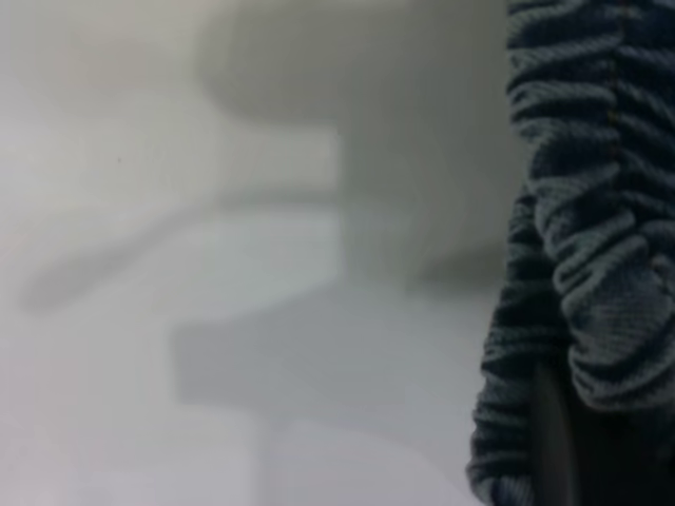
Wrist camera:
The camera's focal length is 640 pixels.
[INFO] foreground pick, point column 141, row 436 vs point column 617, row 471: point column 617, row 471
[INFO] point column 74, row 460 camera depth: 26.2 centimeters
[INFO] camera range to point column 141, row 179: 25.0 centimeters
